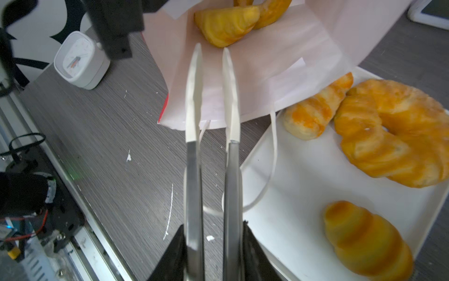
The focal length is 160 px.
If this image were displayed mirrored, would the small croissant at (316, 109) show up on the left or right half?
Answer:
left
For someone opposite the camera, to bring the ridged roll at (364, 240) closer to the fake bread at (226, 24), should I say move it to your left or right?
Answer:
right
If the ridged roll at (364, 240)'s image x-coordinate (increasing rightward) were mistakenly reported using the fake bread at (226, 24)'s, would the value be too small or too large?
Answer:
too small
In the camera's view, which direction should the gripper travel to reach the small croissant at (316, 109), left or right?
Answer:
right
